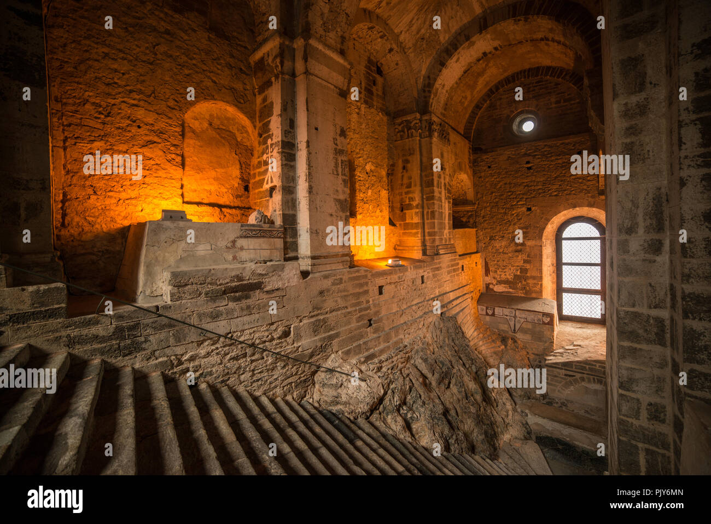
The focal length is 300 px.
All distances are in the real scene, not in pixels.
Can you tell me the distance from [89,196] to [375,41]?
671 centimetres

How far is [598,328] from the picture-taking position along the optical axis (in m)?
9.07

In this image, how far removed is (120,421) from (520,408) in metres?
6.91

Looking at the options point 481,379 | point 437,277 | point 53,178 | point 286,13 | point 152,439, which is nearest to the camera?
point 152,439

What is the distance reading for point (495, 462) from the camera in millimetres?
4734

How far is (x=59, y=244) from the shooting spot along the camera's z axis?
3697 millimetres

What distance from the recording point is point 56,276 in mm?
2998

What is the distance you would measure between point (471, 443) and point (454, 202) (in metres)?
8.33

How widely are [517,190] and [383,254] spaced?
5.67 m

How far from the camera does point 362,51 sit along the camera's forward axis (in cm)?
737

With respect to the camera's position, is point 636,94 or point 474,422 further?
point 474,422

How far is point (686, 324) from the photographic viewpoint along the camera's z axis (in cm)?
238

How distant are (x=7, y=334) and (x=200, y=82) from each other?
169 inches

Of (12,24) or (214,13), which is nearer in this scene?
(12,24)

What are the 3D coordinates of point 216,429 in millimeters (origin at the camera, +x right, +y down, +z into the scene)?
(-1269, 1531, 2729)

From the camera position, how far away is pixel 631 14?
2.75m

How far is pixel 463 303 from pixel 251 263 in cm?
676

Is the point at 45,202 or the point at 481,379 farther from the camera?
the point at 481,379

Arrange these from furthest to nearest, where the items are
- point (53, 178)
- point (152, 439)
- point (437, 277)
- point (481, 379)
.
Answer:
point (437, 277) > point (481, 379) > point (53, 178) > point (152, 439)

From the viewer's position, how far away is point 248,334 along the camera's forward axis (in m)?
3.74

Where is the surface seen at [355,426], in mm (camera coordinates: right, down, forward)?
(-4, 2187, 3975)

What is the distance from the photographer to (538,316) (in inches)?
321

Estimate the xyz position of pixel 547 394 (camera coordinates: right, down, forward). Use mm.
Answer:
(4357, 3000, 6758)
